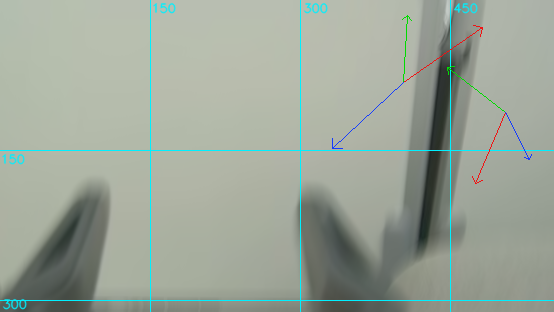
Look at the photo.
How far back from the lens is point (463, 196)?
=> 30.7 in
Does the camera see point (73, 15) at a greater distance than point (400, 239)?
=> no
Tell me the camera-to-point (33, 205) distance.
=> 29.5 in
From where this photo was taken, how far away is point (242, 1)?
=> 26.0 in
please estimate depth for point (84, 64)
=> 26.6 in
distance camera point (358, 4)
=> 26.5 in
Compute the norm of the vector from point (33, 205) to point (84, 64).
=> 10.2 in
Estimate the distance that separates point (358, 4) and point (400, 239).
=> 14.5 in
